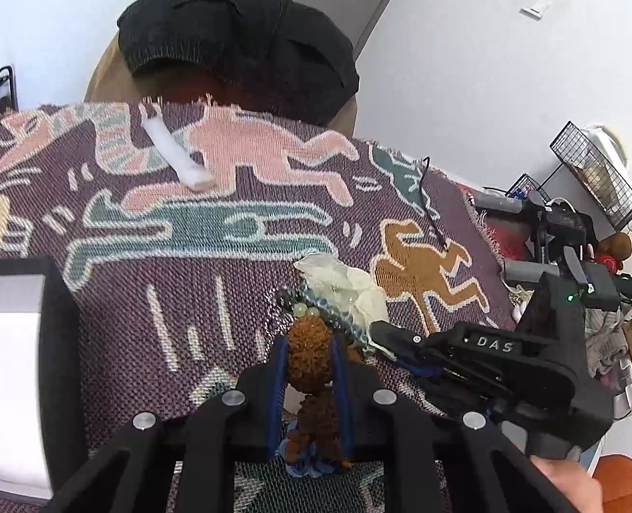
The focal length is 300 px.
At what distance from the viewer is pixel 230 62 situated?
414 millimetres

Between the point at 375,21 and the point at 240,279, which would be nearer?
the point at 240,279

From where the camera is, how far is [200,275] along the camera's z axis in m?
0.198

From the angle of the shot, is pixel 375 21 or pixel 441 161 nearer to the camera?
pixel 441 161

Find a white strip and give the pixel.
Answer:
[174,155]

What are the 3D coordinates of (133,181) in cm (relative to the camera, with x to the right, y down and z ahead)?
(-16.2, -6.8, 22.1)

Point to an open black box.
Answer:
(54, 321)

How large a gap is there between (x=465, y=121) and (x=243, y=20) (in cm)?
82.5

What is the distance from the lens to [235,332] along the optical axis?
184 millimetres

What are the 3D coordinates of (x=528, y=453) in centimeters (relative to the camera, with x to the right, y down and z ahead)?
(12.3, 11.1, 10.7)

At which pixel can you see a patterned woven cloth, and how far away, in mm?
(193, 273), 197 mm

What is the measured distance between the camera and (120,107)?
0.244m

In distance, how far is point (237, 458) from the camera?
62 millimetres

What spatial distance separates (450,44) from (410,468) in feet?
4.330

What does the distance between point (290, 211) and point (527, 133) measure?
84.6 centimetres

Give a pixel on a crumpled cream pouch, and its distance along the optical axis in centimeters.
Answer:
(348, 282), 21.6 centimeters

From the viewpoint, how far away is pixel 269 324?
0.648 ft

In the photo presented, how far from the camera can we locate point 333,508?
0.434 ft

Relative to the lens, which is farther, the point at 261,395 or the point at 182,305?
the point at 182,305

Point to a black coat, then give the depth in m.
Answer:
[237, 32], 0.387 m

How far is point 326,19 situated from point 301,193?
0.466 metres

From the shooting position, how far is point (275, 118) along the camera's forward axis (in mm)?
332
